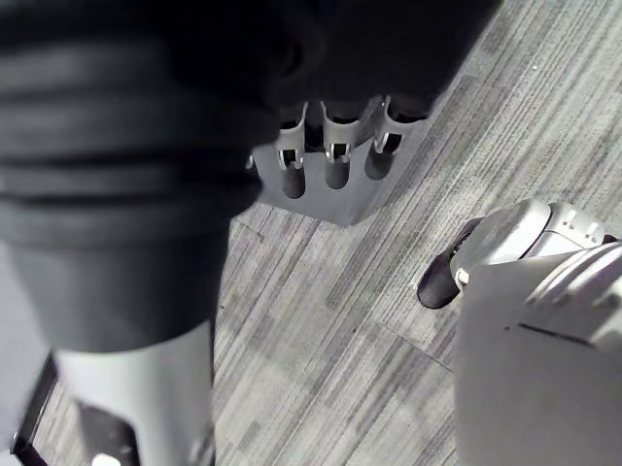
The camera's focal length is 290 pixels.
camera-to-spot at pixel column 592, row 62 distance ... 0.49 m.
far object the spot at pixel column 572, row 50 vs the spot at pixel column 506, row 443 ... The spot at pixel column 572, row 50.
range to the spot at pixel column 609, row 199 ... 0.49 m.
